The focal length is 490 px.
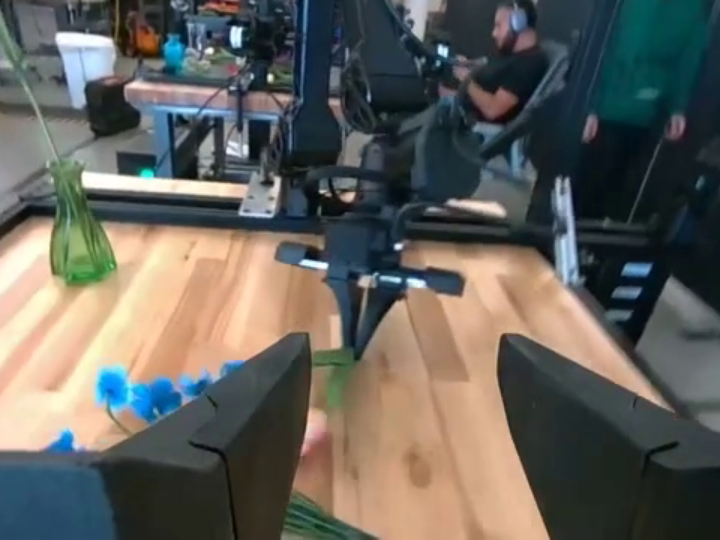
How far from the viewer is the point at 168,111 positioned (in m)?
1.672

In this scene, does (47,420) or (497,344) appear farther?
(497,344)

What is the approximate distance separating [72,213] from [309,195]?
11.75 inches

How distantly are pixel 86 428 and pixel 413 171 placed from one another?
0.322 metres

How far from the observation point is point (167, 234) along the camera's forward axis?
2.183ft

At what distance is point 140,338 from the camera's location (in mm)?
470

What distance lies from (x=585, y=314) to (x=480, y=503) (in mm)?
330

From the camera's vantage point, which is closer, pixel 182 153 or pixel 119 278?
pixel 119 278

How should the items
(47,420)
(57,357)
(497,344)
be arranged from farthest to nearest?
(497,344), (57,357), (47,420)

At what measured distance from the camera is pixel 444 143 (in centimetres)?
38.7

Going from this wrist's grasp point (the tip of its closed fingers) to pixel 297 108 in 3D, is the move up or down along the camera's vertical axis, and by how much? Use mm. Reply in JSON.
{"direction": "up", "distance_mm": 221}

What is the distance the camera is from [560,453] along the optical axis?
0.259 feet

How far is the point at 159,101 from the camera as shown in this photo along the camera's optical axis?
163.5 centimetres

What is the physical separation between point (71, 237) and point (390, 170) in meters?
0.360

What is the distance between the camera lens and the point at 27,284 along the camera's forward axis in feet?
1.746

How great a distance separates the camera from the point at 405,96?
0.448 metres

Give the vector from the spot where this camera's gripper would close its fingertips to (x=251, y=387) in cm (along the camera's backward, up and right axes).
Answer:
(3.3, 0.2, -2.9)

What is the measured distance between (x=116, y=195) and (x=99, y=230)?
0.643 feet

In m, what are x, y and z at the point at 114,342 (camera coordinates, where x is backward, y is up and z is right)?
(-0.460, -0.069, -0.232)

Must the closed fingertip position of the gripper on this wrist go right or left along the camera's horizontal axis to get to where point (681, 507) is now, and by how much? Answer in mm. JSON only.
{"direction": "right", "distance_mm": 25}

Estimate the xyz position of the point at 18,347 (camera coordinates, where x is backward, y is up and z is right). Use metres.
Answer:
(-0.442, -0.070, -0.311)

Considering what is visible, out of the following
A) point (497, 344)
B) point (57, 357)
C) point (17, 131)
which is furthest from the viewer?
point (17, 131)

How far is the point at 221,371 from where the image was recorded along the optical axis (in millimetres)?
432

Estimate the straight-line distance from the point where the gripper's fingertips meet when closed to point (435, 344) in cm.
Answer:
40.8

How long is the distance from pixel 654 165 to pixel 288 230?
0.603m

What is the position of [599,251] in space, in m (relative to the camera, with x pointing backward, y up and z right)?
(-0.750, 0.029, 0.373)

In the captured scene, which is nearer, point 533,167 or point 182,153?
point 533,167
